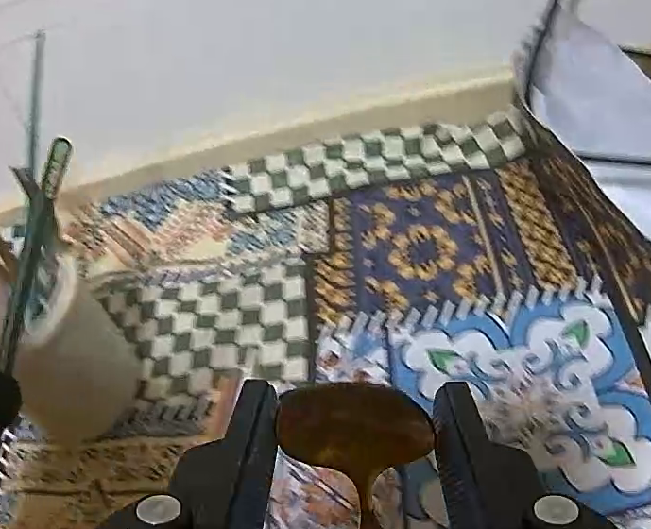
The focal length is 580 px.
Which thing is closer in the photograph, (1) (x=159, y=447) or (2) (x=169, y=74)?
(1) (x=159, y=447)

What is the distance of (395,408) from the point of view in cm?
11.7

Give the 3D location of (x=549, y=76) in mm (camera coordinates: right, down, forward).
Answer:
(145, -122, 347)

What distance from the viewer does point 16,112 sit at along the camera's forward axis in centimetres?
40.9

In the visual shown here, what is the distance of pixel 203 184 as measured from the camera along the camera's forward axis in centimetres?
44.5

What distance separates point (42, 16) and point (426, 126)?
0.976 feet

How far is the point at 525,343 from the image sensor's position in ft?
0.99

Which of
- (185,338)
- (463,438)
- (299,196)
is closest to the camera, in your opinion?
(463,438)

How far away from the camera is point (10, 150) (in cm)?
43.4

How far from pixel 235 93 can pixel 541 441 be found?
0.32 m

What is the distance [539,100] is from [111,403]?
1.084 feet

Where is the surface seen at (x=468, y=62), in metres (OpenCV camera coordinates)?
(0.106, -0.151, 0.410)

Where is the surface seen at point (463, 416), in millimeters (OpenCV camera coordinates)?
(25, 28, 104)

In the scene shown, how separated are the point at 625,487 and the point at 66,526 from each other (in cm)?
29.5

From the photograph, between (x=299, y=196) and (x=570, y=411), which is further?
(x=299, y=196)

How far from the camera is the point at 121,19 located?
368mm

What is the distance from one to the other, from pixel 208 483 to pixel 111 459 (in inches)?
10.20

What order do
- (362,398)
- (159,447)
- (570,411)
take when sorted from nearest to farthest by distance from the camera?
(362,398) → (570,411) → (159,447)

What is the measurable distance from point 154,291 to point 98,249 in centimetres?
8.9

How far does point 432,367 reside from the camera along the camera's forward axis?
304 millimetres

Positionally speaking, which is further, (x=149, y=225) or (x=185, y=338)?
(x=149, y=225)

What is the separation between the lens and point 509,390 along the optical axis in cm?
28.4

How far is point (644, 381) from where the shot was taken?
265mm
